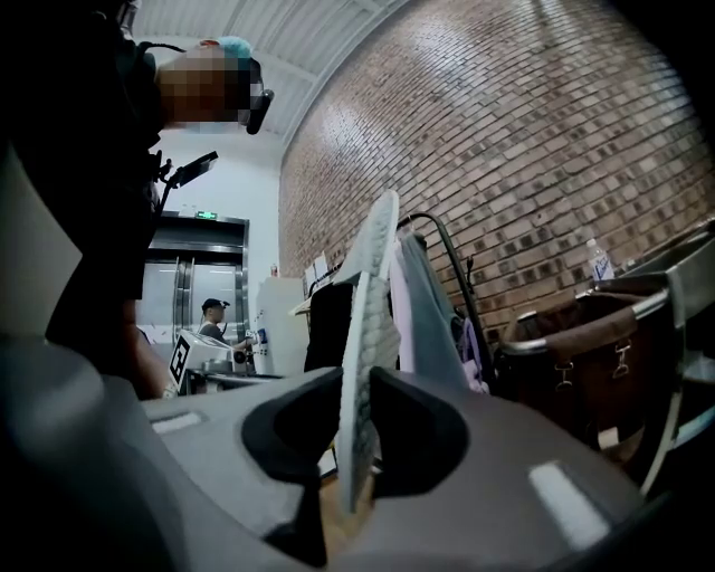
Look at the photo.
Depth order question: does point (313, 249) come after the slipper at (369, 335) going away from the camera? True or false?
True
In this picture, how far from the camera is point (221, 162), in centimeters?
246.7 centimeters
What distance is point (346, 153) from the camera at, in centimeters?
134.4 centimeters
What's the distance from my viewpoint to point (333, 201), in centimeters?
147.4 centimeters
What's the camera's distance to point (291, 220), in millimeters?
2371 millimeters
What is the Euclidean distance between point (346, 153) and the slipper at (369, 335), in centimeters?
177.6 centimeters
